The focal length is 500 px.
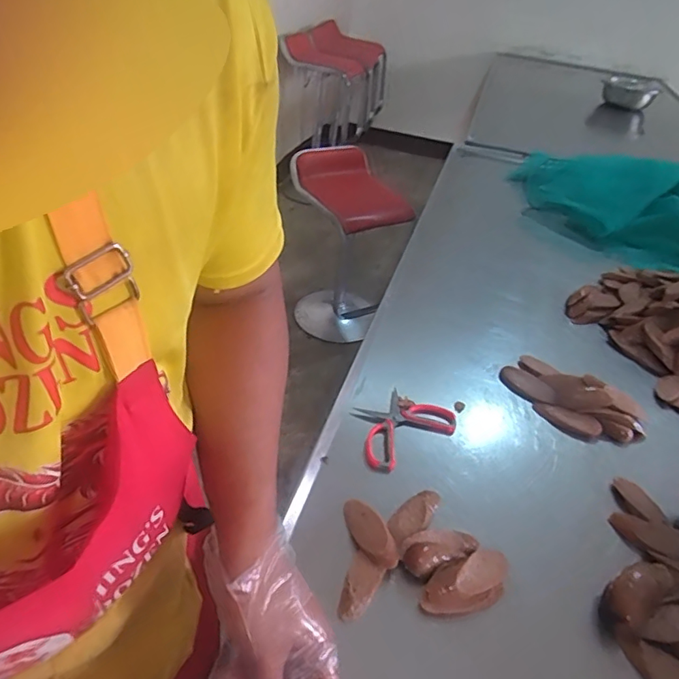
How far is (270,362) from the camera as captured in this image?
1.616 ft

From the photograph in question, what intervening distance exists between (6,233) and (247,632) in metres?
0.348

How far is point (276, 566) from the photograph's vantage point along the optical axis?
1.411 feet

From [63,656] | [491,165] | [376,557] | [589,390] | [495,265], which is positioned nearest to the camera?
[63,656]

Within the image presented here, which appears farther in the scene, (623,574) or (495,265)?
(495,265)

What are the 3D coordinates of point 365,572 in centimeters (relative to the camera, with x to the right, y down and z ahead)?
(2.9, 25.2, 53.9)

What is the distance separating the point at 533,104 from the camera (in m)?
1.517

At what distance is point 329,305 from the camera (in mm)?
2054

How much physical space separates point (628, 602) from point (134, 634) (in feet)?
1.685

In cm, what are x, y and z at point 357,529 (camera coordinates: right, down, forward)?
(2.0, 21.6, 56.9)

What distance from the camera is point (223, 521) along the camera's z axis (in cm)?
44.6

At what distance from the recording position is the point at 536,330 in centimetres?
119.3

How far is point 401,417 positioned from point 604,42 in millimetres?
1020

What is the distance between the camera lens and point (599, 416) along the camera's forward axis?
73.8cm

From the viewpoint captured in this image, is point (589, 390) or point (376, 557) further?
point (589, 390)

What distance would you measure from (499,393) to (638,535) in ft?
0.955

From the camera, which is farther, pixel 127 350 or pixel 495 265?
pixel 495 265

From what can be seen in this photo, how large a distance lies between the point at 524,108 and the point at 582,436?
118.9 centimetres

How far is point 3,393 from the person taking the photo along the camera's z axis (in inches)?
9.54

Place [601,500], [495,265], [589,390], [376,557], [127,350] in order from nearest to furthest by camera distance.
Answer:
[127,350], [376,557], [601,500], [589,390], [495,265]

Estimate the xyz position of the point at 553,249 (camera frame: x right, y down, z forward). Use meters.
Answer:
(0.518, -0.219, 1.209)

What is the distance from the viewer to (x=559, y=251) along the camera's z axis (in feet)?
3.898

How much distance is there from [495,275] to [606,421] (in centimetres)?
69.8
